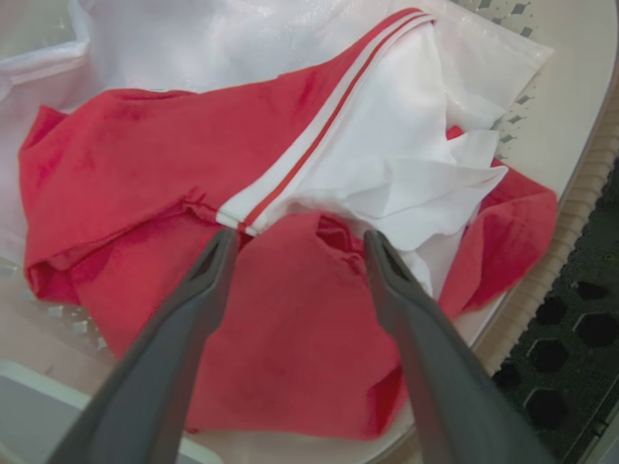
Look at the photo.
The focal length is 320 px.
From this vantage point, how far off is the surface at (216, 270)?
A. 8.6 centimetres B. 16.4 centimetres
A
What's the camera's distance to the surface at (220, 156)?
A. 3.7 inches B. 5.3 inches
B
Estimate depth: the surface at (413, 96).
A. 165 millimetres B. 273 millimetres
A
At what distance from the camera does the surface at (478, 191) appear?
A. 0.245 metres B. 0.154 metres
B
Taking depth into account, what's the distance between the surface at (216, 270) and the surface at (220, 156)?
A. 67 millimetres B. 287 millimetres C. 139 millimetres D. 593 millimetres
A
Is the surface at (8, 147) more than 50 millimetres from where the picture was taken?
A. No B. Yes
B
